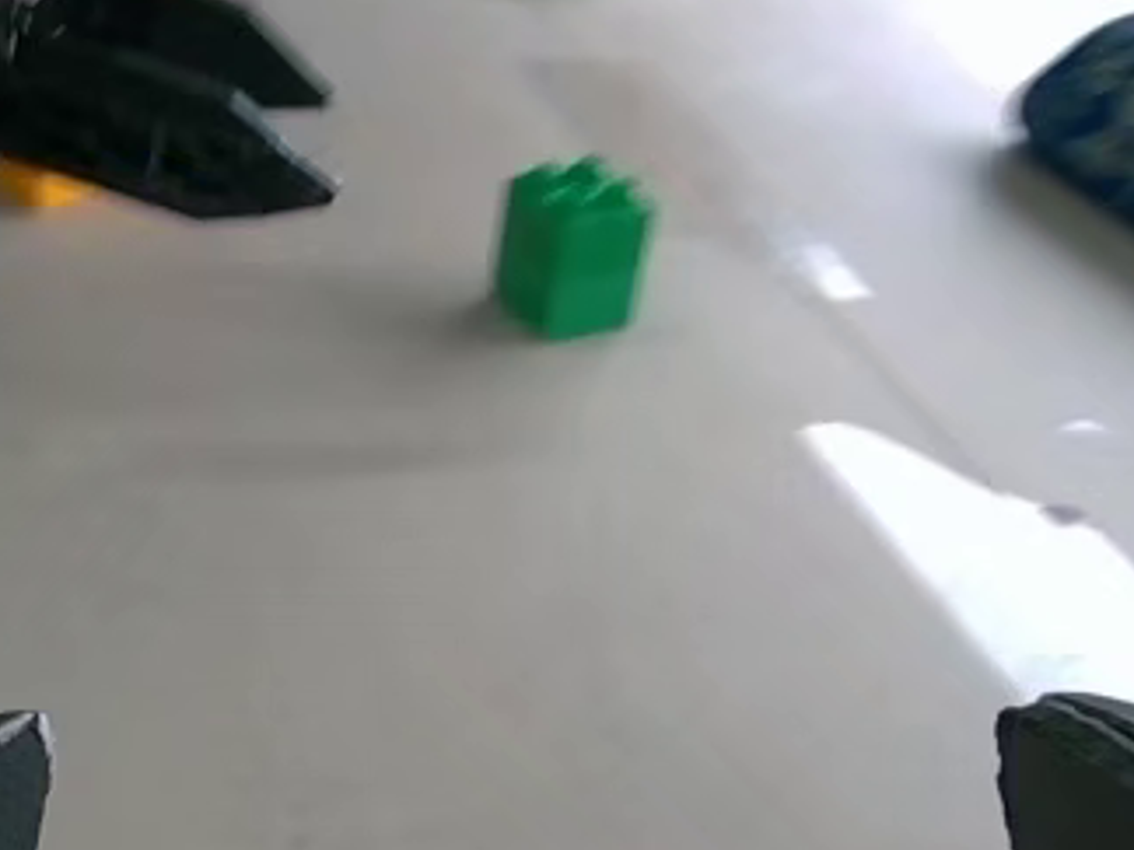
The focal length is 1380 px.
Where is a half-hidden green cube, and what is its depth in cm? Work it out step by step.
Pixel: (575, 232)
Edges: (557, 336), (588, 160)
Apparent size = sqrt((588 - 557)**2 + (336 - 160)**2) = 179 px
True size ~ 4.6 cm
Depth = focal length * true size / apparent size = 1380 * 4.6 / 179 = 35.5 cm
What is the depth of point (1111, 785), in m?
0.084
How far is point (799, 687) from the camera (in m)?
0.276
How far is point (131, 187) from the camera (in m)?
0.305
